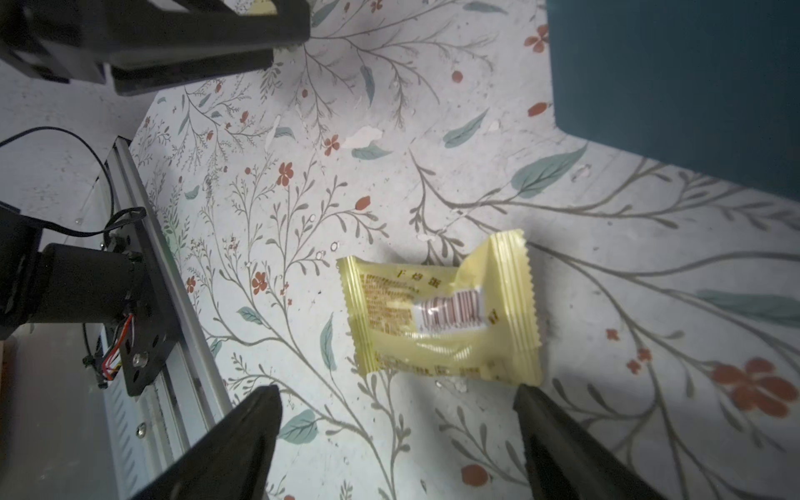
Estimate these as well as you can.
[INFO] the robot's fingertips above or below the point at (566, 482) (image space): Above.
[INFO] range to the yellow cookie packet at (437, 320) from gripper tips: 30mm.
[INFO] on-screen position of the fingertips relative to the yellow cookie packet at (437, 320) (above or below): Below.
